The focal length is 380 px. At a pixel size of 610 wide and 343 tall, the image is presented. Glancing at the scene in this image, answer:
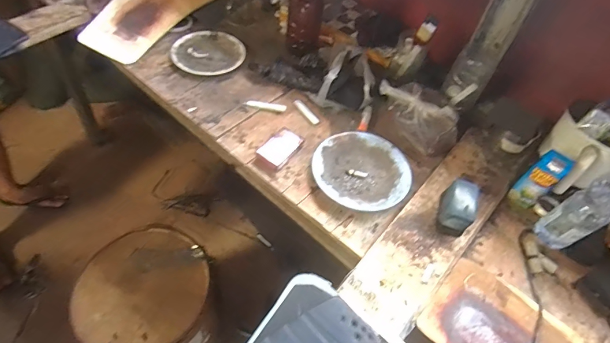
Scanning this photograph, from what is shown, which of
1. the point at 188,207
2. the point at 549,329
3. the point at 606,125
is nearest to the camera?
the point at 549,329

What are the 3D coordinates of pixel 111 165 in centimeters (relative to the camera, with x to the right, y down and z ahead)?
(-81.2, -2.5, 159.1)

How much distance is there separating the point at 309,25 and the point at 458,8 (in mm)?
375

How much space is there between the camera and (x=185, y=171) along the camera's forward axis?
1.59m

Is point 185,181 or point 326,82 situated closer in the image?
point 326,82

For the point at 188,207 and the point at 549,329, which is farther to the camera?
the point at 188,207

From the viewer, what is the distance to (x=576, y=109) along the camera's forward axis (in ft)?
2.55

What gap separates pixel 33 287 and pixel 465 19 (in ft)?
5.23

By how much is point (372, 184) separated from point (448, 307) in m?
0.26

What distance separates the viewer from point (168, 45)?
93.5 cm

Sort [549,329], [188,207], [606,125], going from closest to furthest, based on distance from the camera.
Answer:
[549,329] < [606,125] < [188,207]

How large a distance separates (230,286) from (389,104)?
95.0cm

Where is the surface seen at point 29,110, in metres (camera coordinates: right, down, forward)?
(-1.175, -0.263, 1.617)

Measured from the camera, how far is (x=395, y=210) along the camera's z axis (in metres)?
0.73

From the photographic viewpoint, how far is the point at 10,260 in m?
1.34

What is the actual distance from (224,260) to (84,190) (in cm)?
62.6

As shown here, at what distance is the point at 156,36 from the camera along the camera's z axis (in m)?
0.94

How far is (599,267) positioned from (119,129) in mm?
1752

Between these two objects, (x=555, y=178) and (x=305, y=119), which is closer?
(x=555, y=178)

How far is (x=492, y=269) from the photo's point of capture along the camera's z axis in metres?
0.68

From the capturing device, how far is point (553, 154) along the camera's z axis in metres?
0.68

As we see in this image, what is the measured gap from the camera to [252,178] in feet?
2.56

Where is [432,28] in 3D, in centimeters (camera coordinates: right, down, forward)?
(28.9, -32.3, 85.5)
